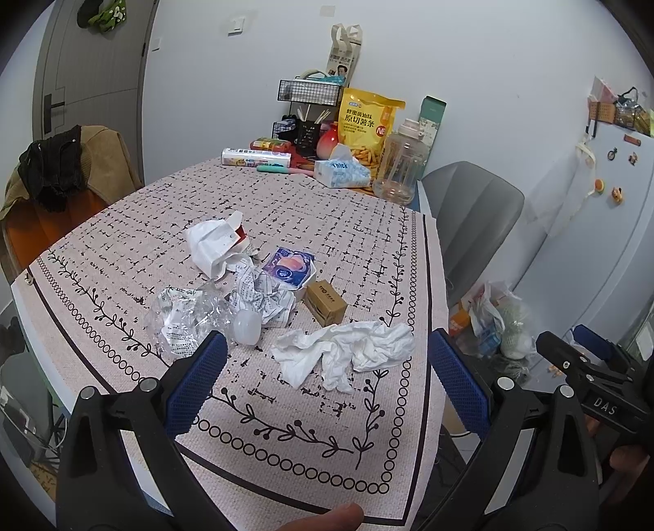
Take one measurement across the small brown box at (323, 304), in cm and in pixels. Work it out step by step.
Real size ≈ 3.7 cm
Edges: (312, 314), (337, 292)
Size in the image = √((337 − 312)² + (314 − 292)²) = 33 px
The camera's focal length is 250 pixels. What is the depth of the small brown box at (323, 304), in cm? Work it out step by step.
Distance = focal length × real size / size in the image = 250 × 3.7 / 33 = 28.0 cm
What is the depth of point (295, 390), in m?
0.21
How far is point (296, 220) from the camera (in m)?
0.46
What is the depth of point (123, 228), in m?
0.34
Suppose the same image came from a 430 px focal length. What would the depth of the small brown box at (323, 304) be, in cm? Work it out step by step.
Distance = focal length × real size / size in the image = 430 × 3.7 / 33 = 48.2 cm
